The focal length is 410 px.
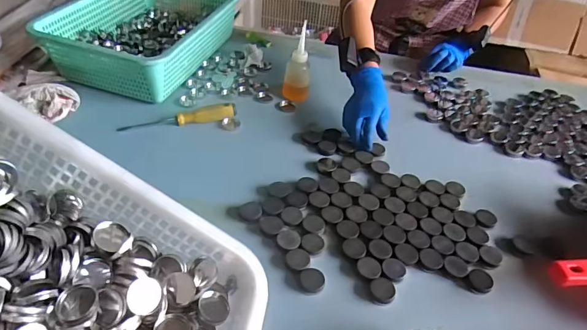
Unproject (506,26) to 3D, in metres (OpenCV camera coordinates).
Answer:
(0.970, -0.631, 1.871)

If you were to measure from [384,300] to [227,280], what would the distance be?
207 mm

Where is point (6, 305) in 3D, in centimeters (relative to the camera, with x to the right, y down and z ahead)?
(-24.1, 11.8, 34.5)

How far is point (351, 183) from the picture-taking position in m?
0.675

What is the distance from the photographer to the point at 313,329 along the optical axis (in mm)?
497

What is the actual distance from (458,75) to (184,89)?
63.8cm

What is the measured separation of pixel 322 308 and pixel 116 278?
0.812ft

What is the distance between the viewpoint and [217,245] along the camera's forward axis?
453 mm

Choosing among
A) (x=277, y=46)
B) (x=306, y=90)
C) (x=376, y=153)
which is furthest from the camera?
(x=277, y=46)

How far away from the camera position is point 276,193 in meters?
0.650

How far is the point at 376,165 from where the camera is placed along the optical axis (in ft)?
2.352

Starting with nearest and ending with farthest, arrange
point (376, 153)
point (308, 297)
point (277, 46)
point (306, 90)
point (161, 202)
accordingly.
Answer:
point (161, 202) → point (308, 297) → point (376, 153) → point (306, 90) → point (277, 46)

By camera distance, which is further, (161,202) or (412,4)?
(412,4)

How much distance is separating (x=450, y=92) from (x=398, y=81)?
0.123 meters

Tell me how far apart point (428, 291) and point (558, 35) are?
5.908 feet

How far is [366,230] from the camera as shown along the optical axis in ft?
1.969

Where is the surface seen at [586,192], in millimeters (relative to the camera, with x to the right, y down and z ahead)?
(522, 49, 730)

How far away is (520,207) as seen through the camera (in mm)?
683

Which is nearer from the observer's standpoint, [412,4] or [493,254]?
[493,254]

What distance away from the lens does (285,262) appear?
1.812 feet

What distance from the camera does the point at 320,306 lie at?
1.695ft

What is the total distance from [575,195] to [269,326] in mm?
582
